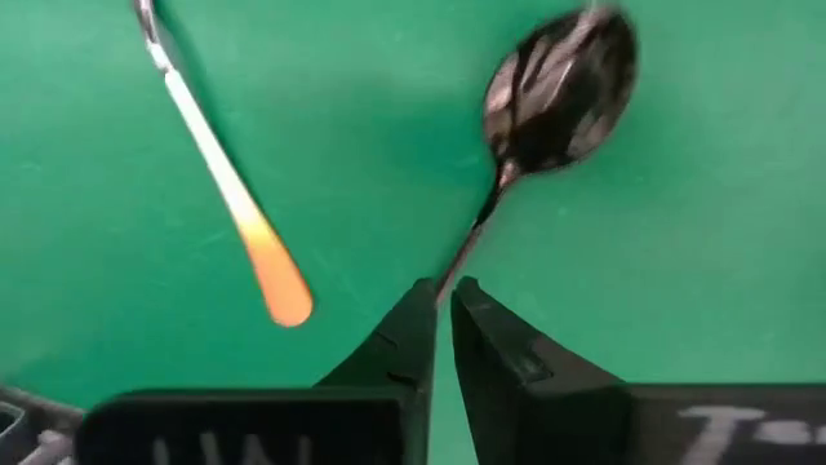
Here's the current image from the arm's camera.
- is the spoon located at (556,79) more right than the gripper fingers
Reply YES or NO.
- YES
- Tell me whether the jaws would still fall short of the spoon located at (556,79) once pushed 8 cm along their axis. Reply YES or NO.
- NO
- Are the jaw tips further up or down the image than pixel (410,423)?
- up
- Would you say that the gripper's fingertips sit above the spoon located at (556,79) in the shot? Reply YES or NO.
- NO
